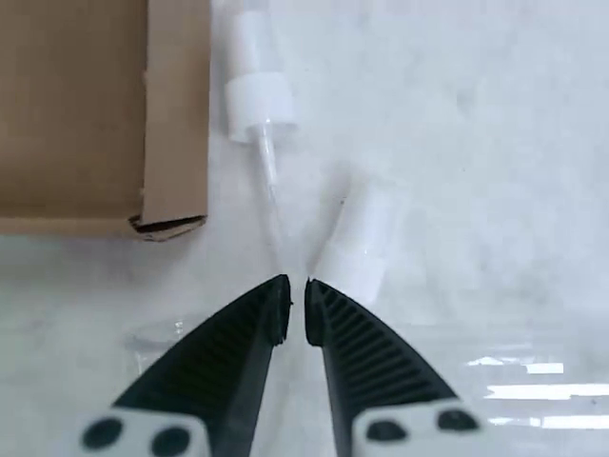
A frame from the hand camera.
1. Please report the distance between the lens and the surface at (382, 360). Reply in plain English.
From where the picture was taken, the surface at (382, 360) is about 3.8 in away.
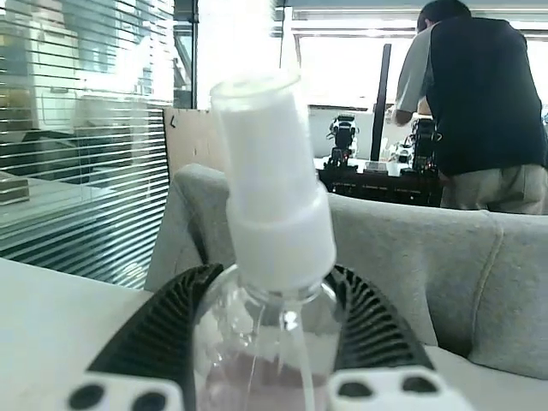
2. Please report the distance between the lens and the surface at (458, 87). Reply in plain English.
From where the picture was taken, the surface at (458, 87) is about 48.1 in away.
